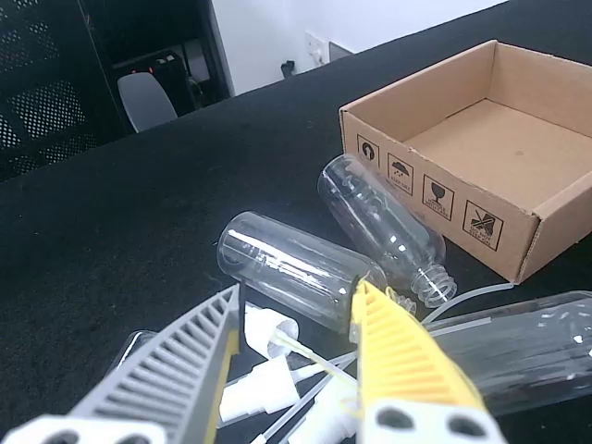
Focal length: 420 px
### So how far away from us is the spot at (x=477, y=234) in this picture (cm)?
25.0 cm

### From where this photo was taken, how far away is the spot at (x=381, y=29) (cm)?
116.9 cm

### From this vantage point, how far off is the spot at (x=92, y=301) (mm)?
278 mm

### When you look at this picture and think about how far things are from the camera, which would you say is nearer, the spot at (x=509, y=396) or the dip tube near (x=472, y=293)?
The spot at (x=509, y=396)

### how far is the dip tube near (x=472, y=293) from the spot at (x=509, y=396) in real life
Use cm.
6.6 cm

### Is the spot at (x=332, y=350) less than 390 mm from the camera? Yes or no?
Yes

